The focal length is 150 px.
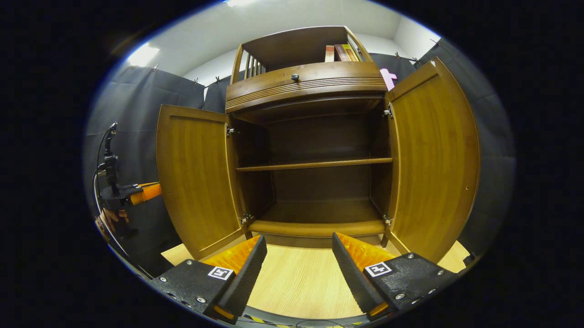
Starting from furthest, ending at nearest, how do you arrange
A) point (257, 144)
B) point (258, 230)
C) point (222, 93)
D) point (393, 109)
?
point (222, 93) > point (257, 144) > point (258, 230) > point (393, 109)

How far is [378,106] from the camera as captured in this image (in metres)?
0.419

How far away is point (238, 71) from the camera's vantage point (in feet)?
1.725

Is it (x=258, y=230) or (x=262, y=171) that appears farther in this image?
(x=262, y=171)

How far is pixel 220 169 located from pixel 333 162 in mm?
380

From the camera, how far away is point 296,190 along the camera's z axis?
87.4 cm

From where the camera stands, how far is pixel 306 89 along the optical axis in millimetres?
399

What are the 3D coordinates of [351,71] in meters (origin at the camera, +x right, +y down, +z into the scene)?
(0.190, -0.358, 0.350)

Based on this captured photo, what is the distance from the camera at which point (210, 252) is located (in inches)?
13.74

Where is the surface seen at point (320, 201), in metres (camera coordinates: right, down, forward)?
(0.163, 0.226, 0.834)

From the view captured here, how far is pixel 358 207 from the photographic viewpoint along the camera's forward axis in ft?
2.198

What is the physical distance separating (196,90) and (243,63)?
21.77 inches

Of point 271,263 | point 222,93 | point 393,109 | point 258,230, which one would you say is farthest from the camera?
point 222,93

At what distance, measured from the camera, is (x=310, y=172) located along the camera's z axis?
0.839 m

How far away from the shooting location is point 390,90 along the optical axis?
11.34 inches

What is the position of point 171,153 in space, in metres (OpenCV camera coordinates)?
(-0.333, -0.045, 0.293)

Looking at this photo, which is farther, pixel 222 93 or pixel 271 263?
pixel 222 93

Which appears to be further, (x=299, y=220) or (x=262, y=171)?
(x=262, y=171)

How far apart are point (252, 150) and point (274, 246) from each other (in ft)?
1.659

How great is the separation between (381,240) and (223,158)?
2.387 feet

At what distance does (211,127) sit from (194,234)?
40.2 centimetres

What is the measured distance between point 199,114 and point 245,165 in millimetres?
317

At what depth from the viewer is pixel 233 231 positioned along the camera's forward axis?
485 millimetres
